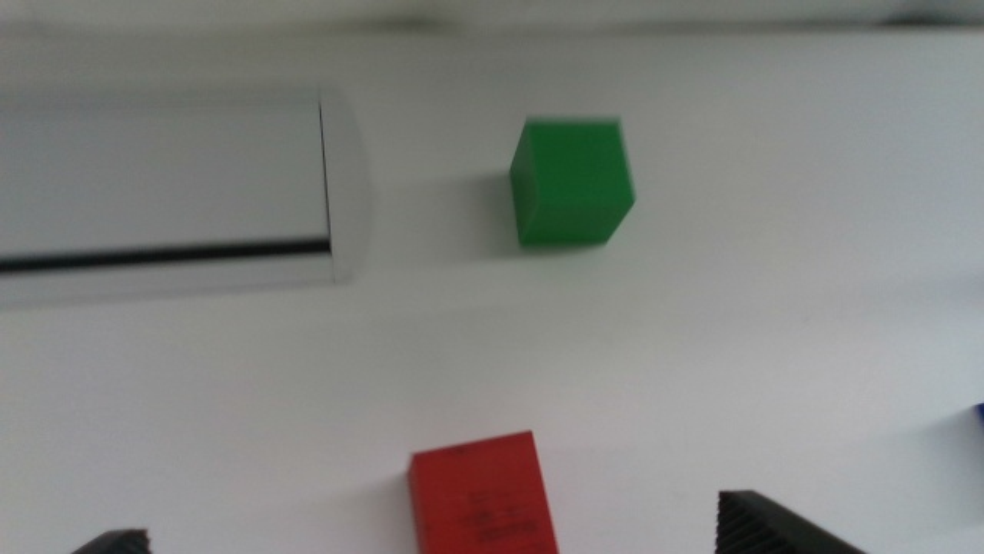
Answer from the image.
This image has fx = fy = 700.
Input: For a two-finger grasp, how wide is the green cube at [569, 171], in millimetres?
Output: 65 millimetres
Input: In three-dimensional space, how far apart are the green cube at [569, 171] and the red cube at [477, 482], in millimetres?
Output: 164 millimetres
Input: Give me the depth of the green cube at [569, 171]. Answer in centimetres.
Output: 36 centimetres
